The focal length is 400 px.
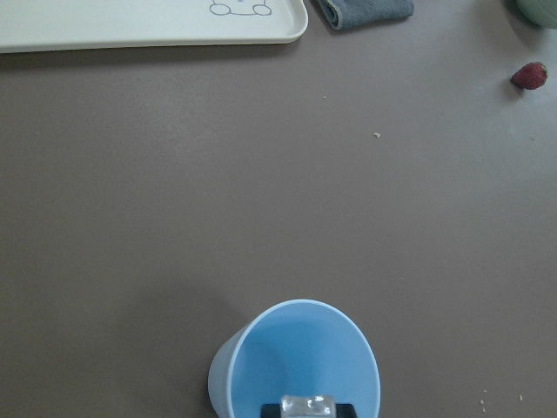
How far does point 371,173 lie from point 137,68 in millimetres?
206

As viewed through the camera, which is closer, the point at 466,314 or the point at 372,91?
the point at 466,314

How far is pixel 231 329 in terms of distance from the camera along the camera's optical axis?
261mm

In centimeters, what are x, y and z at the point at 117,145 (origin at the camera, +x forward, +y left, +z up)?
(27.2, 10.9, 4.4)

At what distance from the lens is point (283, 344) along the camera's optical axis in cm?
25.3

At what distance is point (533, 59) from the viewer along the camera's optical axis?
1.742 feet

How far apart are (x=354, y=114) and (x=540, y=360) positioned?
0.274m

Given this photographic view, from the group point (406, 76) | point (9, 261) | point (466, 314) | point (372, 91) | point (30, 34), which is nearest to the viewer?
point (9, 261)

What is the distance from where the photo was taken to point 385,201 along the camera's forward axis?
1.141 feet

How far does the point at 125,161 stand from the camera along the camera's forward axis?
27.1 centimetres

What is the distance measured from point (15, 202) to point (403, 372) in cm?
28.3

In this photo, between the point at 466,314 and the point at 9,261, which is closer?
the point at 9,261

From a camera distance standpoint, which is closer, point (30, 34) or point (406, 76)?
point (30, 34)

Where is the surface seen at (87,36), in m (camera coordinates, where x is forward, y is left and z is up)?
(0.289, 0.137, 0.125)

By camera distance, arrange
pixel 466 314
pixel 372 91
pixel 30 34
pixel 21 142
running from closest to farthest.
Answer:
pixel 21 142
pixel 30 34
pixel 466 314
pixel 372 91

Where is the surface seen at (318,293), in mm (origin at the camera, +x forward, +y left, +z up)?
(294, -28, -60)

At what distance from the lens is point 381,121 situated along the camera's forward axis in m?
0.380

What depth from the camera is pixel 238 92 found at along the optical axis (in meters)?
0.326

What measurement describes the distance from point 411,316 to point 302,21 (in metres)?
0.275

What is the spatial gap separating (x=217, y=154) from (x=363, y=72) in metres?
0.182

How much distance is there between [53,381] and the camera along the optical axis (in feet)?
0.706

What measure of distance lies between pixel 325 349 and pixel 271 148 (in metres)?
0.162

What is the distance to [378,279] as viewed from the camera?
31.8 cm
